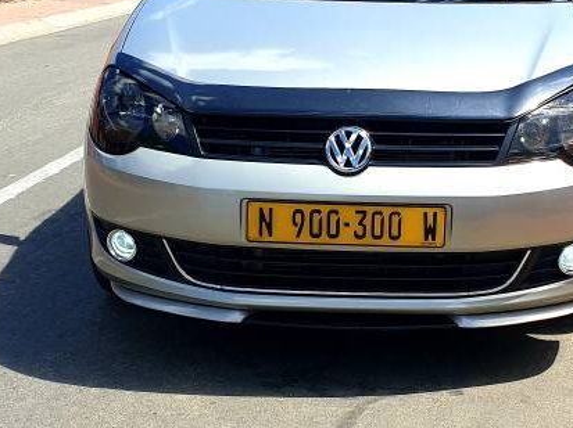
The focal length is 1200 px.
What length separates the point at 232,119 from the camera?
364 cm

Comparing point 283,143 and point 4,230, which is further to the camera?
point 4,230

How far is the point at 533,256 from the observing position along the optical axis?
146 inches

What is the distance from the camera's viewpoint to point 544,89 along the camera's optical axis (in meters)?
3.72

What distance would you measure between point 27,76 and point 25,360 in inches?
305

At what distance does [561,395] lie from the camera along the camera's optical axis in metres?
3.84

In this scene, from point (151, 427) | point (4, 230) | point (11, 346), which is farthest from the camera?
point (4, 230)

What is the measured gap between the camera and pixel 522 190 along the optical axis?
3579 millimetres

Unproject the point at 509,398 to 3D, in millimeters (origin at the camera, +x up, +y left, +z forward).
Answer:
(-592, -716, 3816)

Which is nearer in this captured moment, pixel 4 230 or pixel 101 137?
pixel 101 137

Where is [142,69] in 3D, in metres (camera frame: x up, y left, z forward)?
(0.46, 0.46, 3.88)

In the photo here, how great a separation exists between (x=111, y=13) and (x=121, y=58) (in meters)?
15.8

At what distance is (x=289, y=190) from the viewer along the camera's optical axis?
3.54m

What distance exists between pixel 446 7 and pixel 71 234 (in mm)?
2167

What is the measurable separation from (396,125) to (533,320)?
799 mm

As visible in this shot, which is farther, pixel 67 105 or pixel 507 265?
pixel 67 105

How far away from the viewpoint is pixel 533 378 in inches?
156

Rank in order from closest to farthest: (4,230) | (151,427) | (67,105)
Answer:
1. (151,427)
2. (4,230)
3. (67,105)

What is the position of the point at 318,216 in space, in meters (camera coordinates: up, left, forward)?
(-0.01, -0.09, 3.55)

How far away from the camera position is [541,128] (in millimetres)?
3687

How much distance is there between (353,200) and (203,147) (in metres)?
0.50

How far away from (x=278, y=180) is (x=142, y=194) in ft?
1.50

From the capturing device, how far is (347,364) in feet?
13.3
